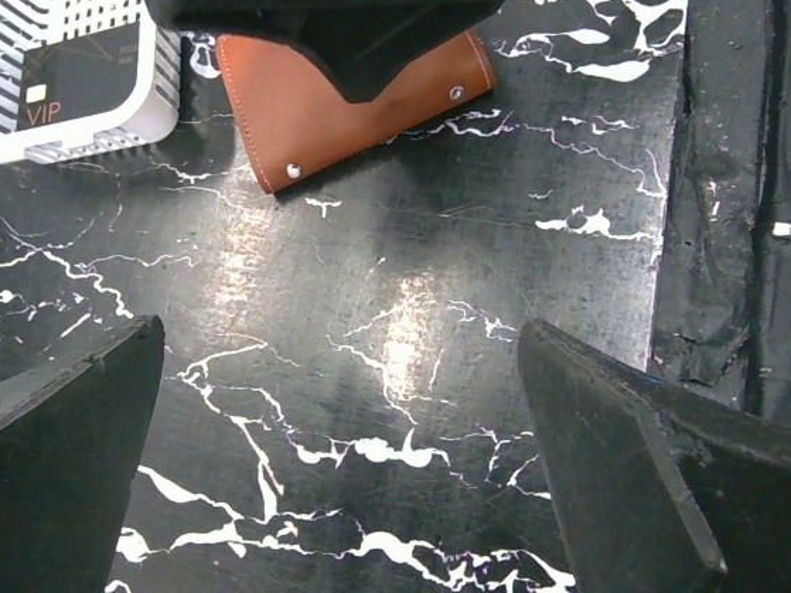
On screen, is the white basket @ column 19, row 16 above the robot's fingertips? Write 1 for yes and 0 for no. 1.
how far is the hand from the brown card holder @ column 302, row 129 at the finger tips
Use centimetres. ~12.5 cm.
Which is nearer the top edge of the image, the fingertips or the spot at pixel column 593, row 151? The spot at pixel column 593, row 151.
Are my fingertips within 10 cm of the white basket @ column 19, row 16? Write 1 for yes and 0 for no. 0
